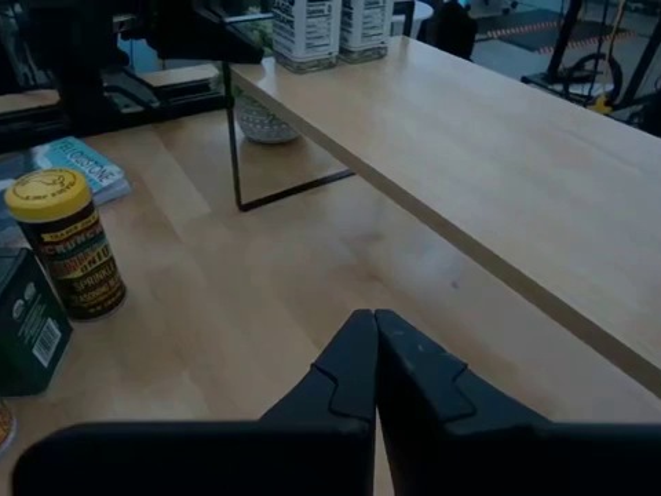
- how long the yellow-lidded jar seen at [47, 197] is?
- 11.3 cm
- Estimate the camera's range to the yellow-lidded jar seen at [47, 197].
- 27.9 cm
